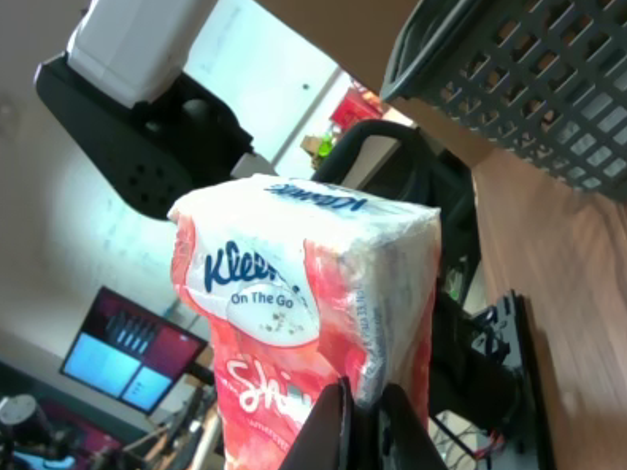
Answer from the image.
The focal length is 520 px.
Point x=380, y=161 sits 204.8 cm from the camera.
The camera is separated from point x=126, y=231 by 323.3 cm.
Of point x=197, y=162 and point x=350, y=62, the one nearer the lens is point x=197, y=162.
